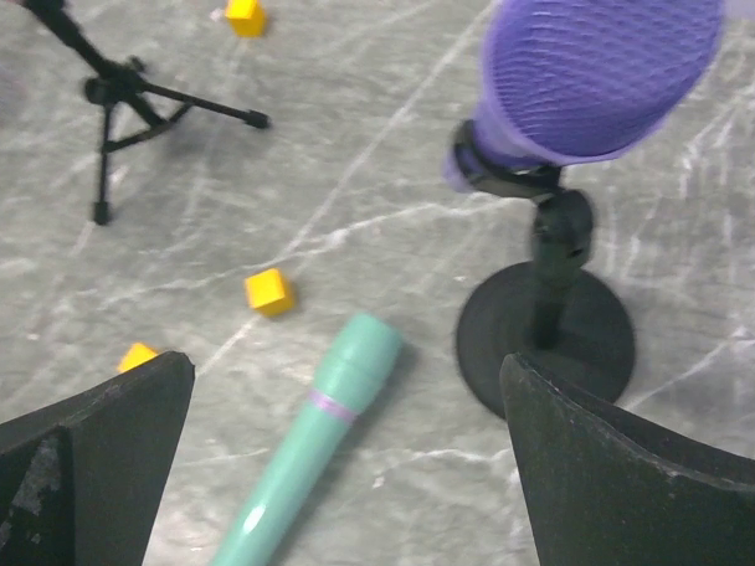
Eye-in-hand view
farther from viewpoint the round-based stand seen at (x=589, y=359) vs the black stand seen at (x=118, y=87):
the black stand
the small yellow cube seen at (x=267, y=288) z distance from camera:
39.9 centimeters
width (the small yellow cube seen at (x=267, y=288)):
3.2 centimeters
